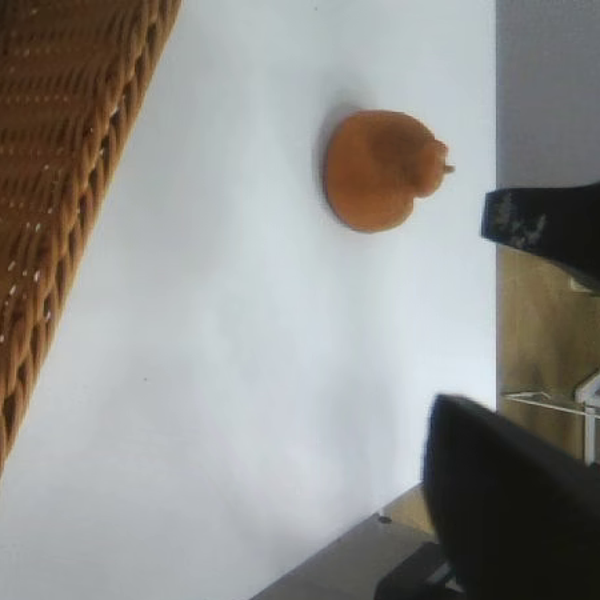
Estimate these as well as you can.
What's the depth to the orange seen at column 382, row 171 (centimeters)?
47.4 centimeters
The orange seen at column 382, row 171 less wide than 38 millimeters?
no
